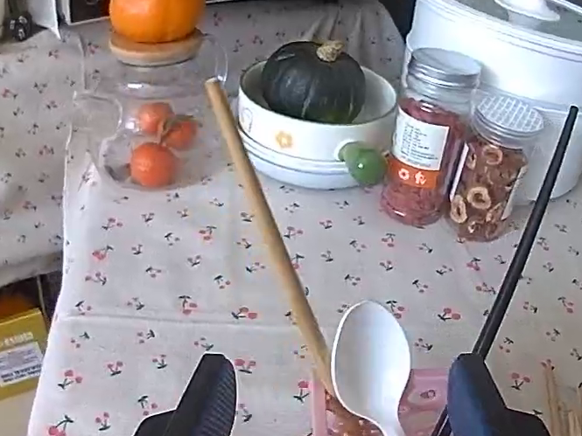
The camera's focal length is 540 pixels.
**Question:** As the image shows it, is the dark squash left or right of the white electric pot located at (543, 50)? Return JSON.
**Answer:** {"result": "left"}

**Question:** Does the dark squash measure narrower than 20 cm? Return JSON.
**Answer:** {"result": true}

